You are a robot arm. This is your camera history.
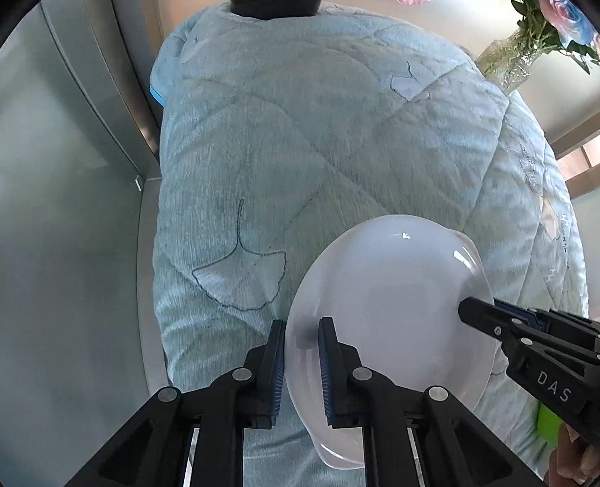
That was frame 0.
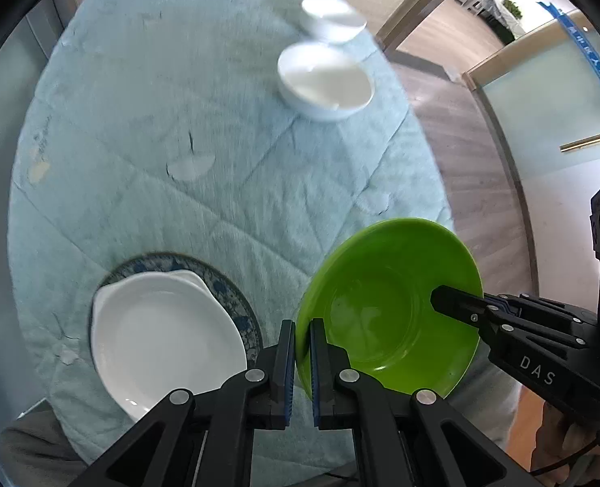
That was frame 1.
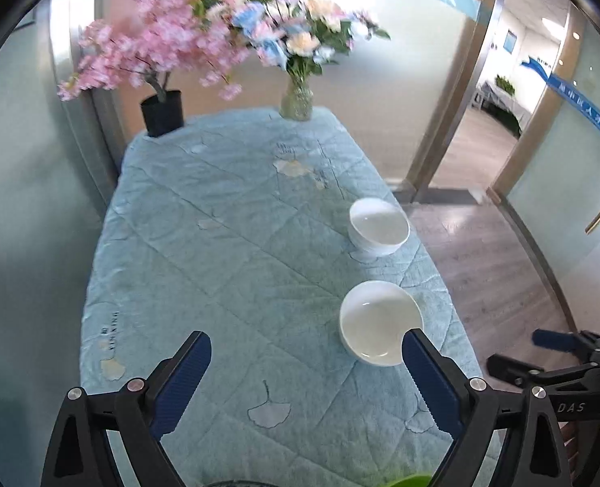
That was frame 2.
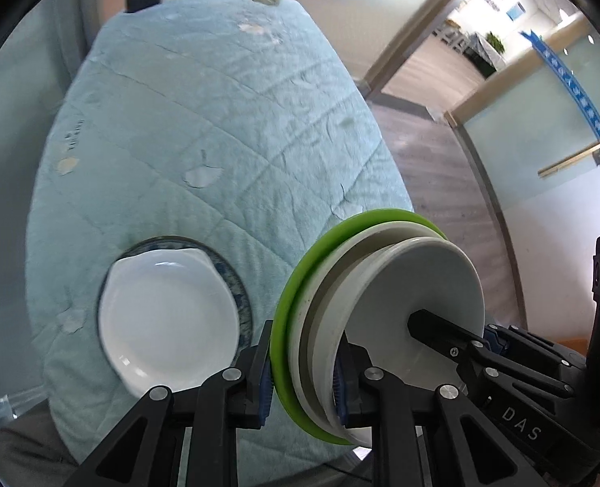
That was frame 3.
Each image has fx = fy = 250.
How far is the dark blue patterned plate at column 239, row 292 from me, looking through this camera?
0.252 m
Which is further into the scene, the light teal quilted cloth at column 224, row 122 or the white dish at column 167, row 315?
The light teal quilted cloth
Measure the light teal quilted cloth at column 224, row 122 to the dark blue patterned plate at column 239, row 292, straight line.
0.241 m
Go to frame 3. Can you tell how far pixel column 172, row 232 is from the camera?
0.255 m
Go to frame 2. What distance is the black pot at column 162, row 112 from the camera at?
0.526 m
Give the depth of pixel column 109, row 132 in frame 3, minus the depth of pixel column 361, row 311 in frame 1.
0.100 m
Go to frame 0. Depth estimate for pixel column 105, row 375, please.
0.365 m
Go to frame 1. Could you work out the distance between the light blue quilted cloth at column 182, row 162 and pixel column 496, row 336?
0.278 m
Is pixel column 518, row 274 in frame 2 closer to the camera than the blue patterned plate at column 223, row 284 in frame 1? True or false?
False
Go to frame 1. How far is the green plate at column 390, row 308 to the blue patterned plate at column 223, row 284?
0.138 m
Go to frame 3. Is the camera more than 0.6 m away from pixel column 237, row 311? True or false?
False
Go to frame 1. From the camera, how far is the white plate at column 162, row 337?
0.186 m
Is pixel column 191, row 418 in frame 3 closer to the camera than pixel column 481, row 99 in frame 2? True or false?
True
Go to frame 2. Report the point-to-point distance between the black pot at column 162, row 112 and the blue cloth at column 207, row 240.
0.442 m
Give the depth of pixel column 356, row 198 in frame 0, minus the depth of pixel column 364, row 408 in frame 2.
-0.084 m
